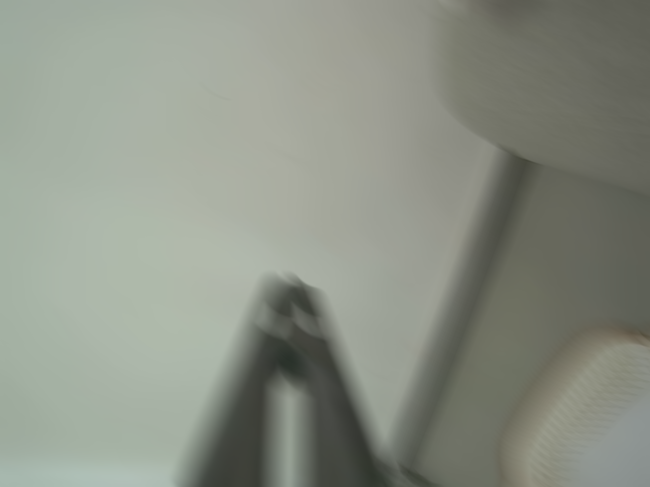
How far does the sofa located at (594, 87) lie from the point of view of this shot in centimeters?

19.2 centimetres

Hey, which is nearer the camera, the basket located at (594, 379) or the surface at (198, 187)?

the basket located at (594, 379)

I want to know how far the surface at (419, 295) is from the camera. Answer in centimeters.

76.7 centimetres

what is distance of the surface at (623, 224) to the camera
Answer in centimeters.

49.5 centimetres

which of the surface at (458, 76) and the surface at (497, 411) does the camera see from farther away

the surface at (497, 411)

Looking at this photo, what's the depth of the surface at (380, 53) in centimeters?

57.5 centimetres

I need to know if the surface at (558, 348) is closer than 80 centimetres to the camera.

yep

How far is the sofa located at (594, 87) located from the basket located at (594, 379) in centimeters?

35.0 centimetres

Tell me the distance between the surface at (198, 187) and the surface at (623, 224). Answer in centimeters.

68.5 centimetres

